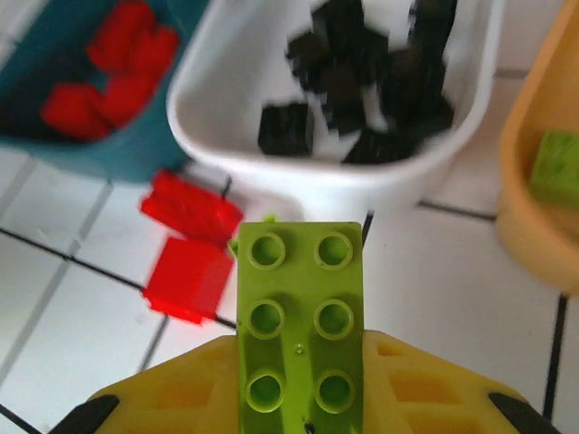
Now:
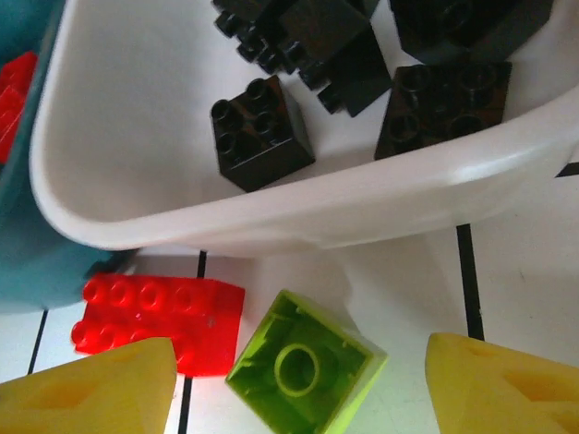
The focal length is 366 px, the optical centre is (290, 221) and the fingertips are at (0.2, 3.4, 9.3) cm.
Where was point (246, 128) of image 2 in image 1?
[280, 124]
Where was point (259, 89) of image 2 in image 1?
[295, 107]
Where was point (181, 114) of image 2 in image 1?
[243, 95]
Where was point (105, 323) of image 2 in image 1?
[165, 204]
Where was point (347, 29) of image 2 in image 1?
[350, 94]
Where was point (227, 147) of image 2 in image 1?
[266, 128]
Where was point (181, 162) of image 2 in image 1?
[234, 124]
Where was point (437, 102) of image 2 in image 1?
[377, 147]
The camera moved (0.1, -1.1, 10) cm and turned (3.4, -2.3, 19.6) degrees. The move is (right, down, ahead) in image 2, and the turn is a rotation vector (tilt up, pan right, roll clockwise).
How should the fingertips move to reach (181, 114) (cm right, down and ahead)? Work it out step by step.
Same point in image 1: (243, 95)
Lens distortion: small
Without the rotation = (243, 95) rotated by (-3.4, 2.3, -19.6) degrees = (223, 139)
Disparity in x = 223 − 181 = 42 px
Pixels from centre = 223 − 290 = -67 px
Depth = (focal length × move right − pixels from centre × move ahead) / disparity = (366 × 0.1 − (-67) × 10) / 42 = (36.6 − (-670)) / 42 = 706.6 / 42 = 16.8 cm
Right of the camera = (x − centre x) × depth / focal length = (181 − 290) × 16.8 / 366 = -5.0 cm
Down from the camera = (y − centre y) × depth / focal length = (114 − 221) × 16.8 / 366 = -4.9 cm
Offset = (right, down, depth) − fingertips = (-5.0, -4.9, 16.8) − (0.2, 3.4, 9.3) = (-5.2, -8.3, 7.5) cm
Between the fingers? no
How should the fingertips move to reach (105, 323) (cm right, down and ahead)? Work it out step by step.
Same point in image 1: (165, 204)
Lens distortion: small
Without the rotation = (165, 204) rotated by (-3.4, 2.3, -19.6) degrees = (186, 265)
Disparity in x = 186 − 105 = 81 px
Pixels from centre = 186 − 290 = -104 px
Depth = (focal length × move right − pixels from centre × move ahead) / disparity = (366 × 0.1 − (-104) × 10) / 81 = (36.6 − (-1040)) / 81 = 1076.6 / 81 = 13.3 cm
Right of the camera = (x − centre x) × depth / focal length = (105 − 290) × 13.3 / 366 = -6.7 cm
Down from the camera = (y − centre y) × depth / focal length = (323 − 221) × 13.3 / 366 = 3.7 cm
Offset = (right, down, depth) − fingertips = (-6.7, 3.7, 13.3) − (0.2, 3.4, 9.3) = (-6.9, 0.3, 4.0) cm
Between the fingers? no
